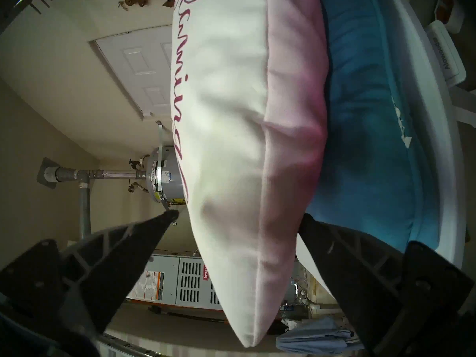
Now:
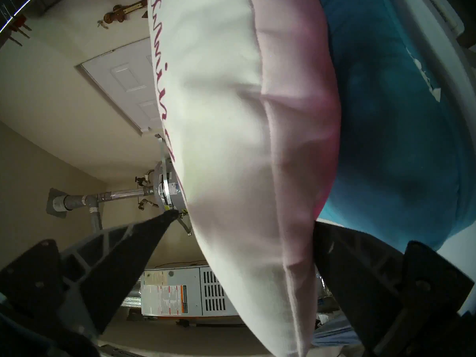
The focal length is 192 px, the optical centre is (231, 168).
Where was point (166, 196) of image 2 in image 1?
[158, 183]
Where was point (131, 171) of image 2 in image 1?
[127, 152]
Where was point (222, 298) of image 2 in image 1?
[197, 290]
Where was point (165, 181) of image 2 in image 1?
[159, 168]
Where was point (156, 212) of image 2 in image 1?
[145, 198]
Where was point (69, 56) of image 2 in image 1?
[85, 31]
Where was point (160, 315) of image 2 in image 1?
[134, 299]
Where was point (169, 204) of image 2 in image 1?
[159, 191]
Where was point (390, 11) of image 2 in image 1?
[387, 60]
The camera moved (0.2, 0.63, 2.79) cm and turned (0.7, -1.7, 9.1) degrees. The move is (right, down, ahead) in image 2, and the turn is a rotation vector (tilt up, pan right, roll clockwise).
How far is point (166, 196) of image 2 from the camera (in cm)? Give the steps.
Match in image 1: (158, 183)
Lens distortion: small
Corrected for the turn = (158, 183) rotated by (-0.7, 1.7, -9.1) degrees = (168, 196)
Shift in x = 168 - 166 = 2 px, too small to triangulate
Depth ≈ 189.7 cm
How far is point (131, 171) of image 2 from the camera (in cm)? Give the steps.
Match in image 1: (127, 152)
Lens distortion: small
Corrected for the turn = (127, 152) rotated by (-0.7, 1.7, -9.1) degrees = (133, 171)
Shift in x = 133 - 131 = 2 px, too small to triangulate
Depth ≈ 241.6 cm
